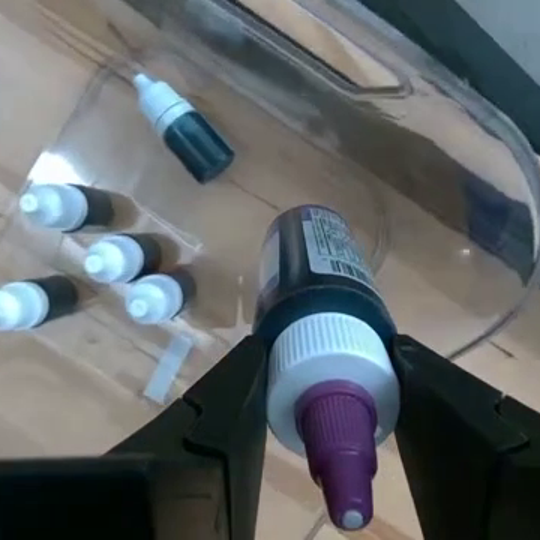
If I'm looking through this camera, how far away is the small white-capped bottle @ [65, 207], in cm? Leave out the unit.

16.8

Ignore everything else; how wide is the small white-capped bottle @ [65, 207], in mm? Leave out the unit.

16

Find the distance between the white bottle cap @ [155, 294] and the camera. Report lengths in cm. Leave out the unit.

17.1

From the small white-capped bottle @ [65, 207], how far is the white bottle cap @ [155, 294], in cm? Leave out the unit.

4.3

